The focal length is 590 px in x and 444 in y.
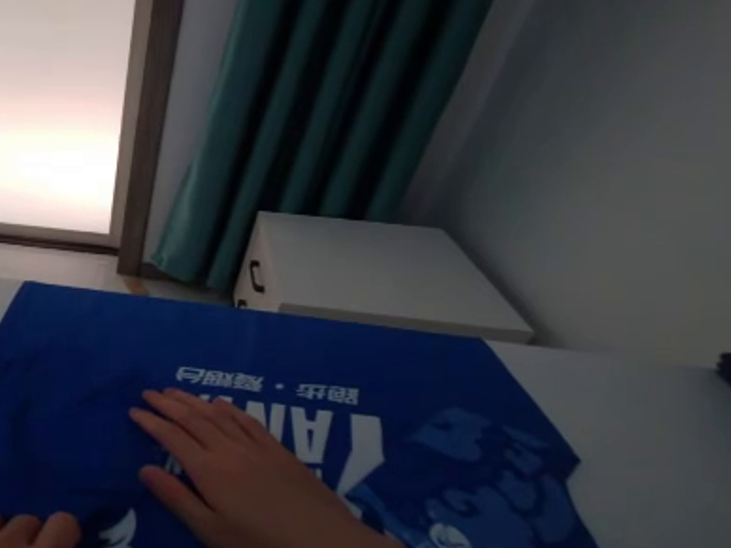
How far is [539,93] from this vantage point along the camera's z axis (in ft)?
5.066

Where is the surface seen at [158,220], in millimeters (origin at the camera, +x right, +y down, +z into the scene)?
(-496, -162, 1533)

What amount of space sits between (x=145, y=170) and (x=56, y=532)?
51.02 inches

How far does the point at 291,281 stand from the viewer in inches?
50.04

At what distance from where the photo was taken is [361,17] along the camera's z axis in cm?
114.8

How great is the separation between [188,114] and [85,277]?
795 mm

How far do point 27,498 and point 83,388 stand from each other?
0.377ft

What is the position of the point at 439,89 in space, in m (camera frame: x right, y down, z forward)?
(0.161, -0.506, 1.355)

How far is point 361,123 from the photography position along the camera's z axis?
1.343 meters

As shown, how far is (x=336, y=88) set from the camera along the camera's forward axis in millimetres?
1261

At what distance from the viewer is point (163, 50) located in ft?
3.999

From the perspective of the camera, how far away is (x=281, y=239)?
4.502 feet

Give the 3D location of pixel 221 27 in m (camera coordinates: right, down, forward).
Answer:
(-0.240, -0.654, 1.130)

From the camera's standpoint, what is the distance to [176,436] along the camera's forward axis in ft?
1.419

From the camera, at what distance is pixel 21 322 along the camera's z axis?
1.649ft
